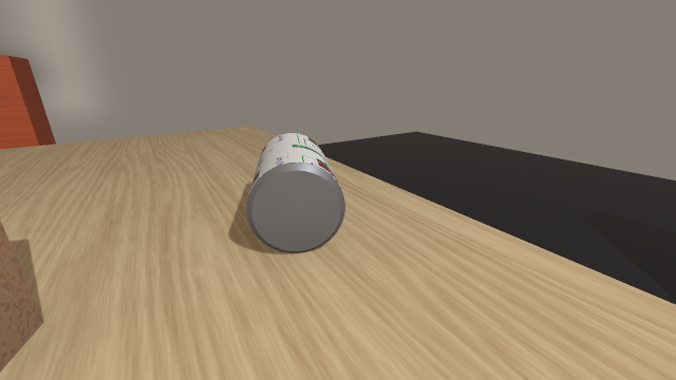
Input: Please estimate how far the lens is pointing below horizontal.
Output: 20 deg.
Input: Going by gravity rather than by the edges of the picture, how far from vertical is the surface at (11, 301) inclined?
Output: 0 deg.
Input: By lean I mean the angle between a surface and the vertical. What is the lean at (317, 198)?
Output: 0 deg.
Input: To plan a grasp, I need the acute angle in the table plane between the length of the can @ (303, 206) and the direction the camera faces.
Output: 9 deg.
